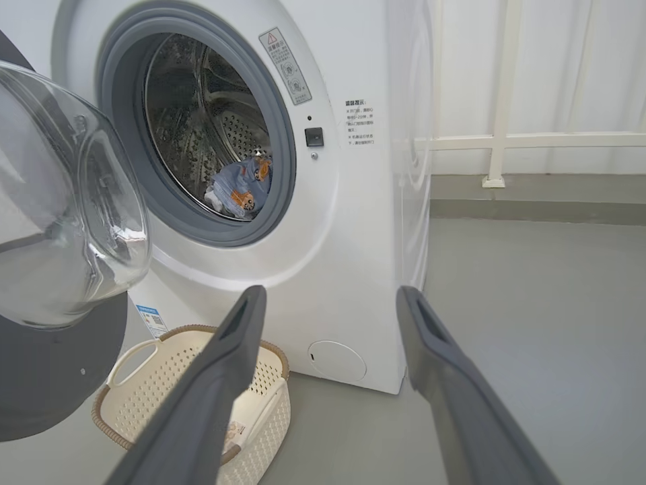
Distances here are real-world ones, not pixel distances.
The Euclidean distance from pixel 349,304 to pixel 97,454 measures 51 centimeters.
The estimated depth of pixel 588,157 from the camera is 95 centimeters.
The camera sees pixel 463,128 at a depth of 99 centimeters.
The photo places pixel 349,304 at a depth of 46 centimeters.
